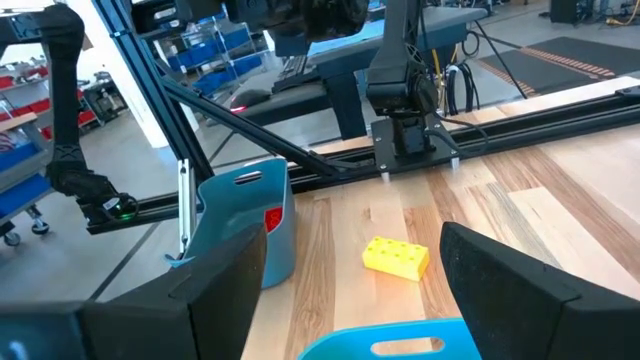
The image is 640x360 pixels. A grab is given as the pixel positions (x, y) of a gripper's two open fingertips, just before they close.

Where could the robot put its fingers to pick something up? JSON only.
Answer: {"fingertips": [[360, 255], [435, 274]]}

